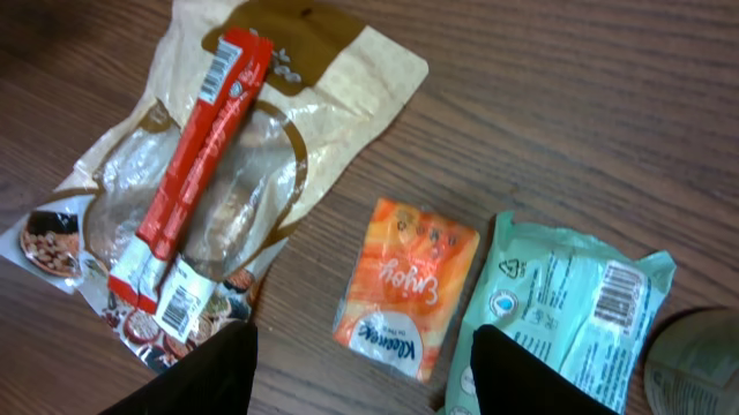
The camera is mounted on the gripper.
Cropping steadily from the left border, which object starts losing pixels first: the teal packet at pixel (570, 297) or the barcode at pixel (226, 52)?
=> the barcode
If this photo were flipped vertically, which side of the barcode would the teal packet at pixel (570, 297) appear on, left or right?
=> right
